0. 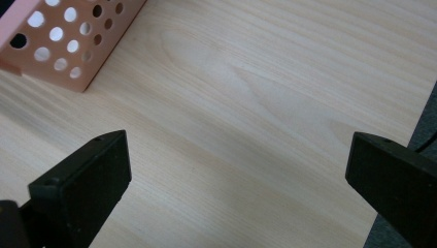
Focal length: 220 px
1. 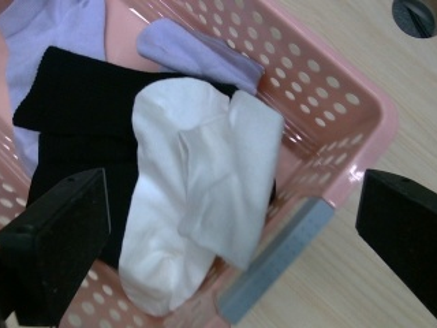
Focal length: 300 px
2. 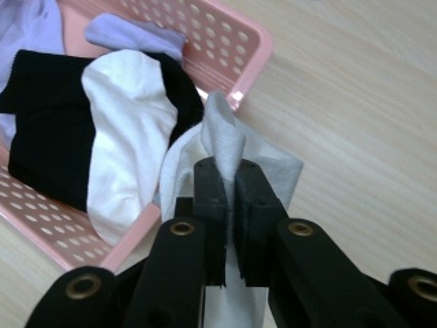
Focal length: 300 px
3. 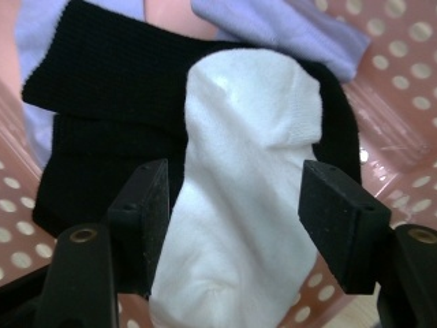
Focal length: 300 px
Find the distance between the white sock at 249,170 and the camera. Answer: ~132 mm
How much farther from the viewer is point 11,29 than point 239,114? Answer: ~47 mm
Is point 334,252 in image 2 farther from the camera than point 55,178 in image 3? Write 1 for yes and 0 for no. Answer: 0
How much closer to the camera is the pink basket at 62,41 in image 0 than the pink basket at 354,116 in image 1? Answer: 45 mm
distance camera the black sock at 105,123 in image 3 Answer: ~155 mm
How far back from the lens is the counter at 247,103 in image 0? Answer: ~179 mm
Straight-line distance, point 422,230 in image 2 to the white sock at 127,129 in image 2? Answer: ~264 mm
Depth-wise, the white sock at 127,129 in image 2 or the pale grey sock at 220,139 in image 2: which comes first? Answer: the pale grey sock
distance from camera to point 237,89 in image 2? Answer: ~203 mm
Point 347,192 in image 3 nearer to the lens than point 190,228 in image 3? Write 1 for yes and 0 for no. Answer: 1
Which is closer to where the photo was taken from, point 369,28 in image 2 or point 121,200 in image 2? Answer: point 121,200 in image 2
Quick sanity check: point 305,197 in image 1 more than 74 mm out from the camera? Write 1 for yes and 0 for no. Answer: 1
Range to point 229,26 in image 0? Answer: ~190 mm
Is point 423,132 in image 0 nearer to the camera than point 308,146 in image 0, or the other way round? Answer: point 308,146 in image 0
